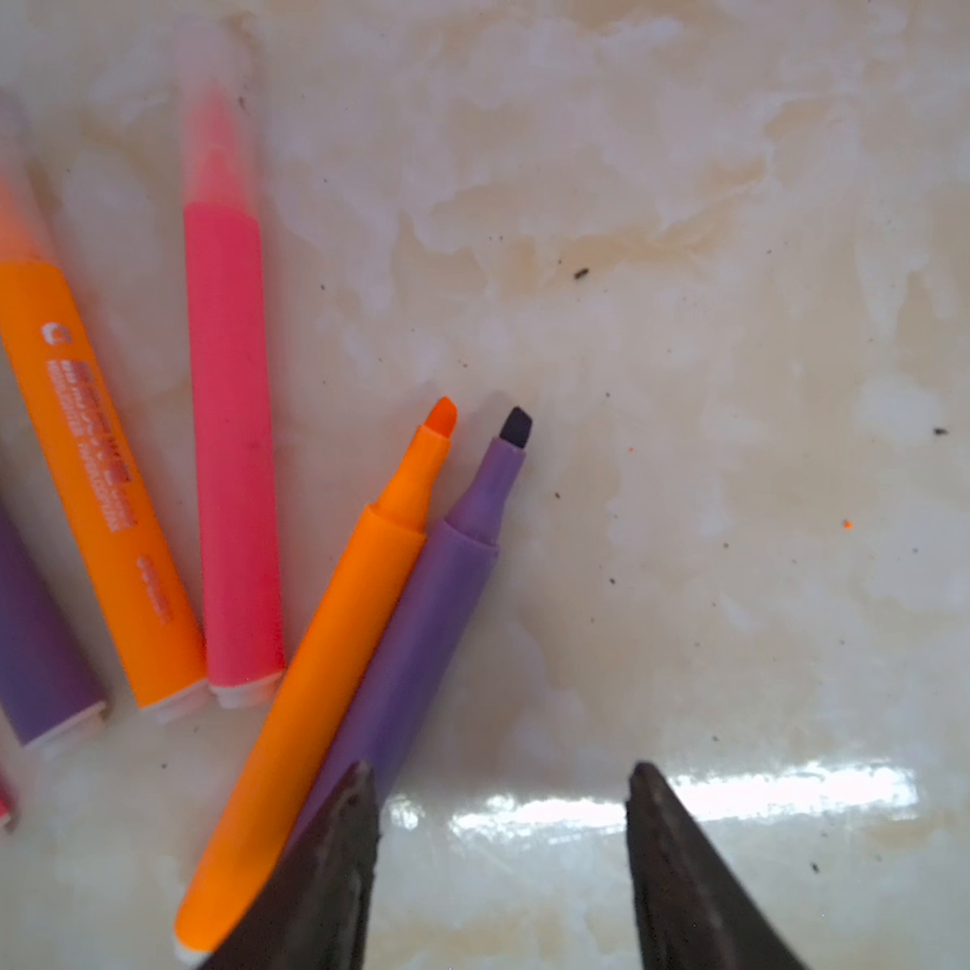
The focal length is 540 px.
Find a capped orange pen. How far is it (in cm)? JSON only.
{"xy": [95, 503], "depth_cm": 11.4}
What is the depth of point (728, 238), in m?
0.118
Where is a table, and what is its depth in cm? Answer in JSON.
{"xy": [920, 422], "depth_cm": 11.6}
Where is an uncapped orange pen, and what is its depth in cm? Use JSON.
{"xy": [314, 672], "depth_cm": 11.3}
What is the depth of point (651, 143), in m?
0.119
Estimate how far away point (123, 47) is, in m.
0.126
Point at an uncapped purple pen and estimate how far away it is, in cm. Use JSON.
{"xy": [427, 620], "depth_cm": 11.1}
